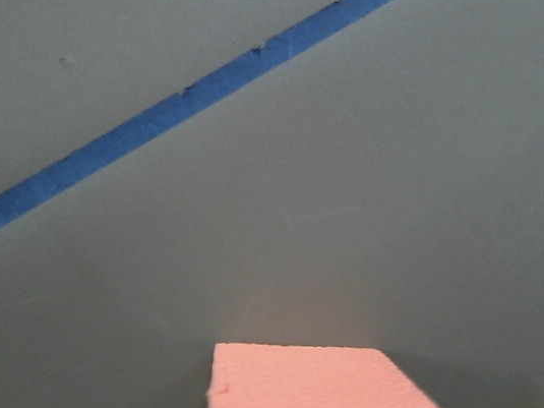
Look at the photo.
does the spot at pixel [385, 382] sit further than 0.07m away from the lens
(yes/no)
yes
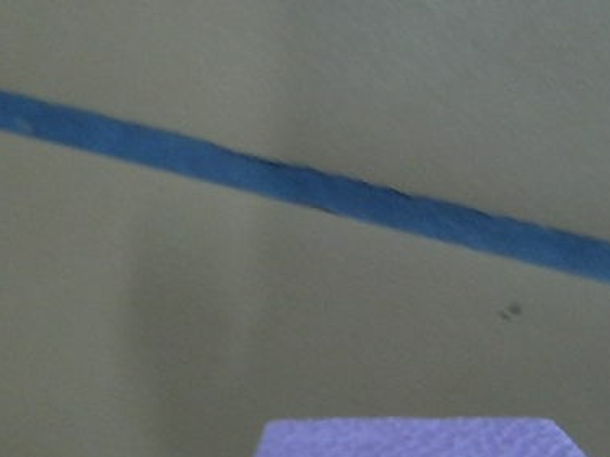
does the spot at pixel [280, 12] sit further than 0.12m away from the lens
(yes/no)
yes
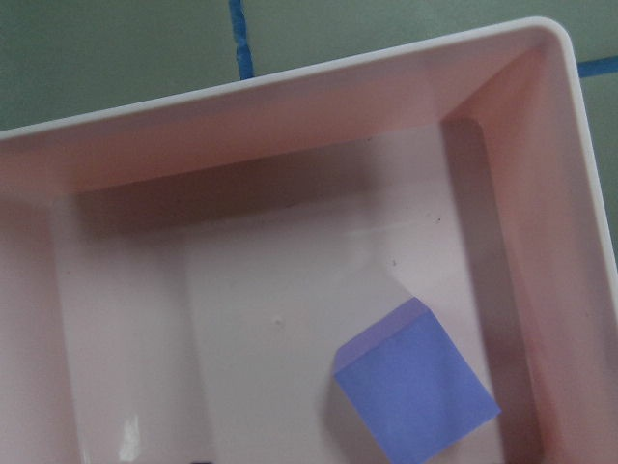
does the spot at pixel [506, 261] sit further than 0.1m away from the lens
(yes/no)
yes
